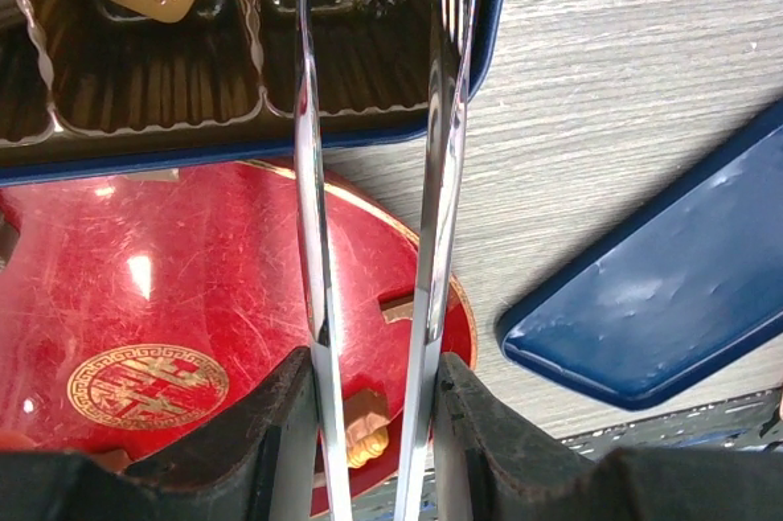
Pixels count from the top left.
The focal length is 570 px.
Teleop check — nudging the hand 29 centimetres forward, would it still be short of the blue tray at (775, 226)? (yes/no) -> no
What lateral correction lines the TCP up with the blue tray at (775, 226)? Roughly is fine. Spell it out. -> right twenty centimetres
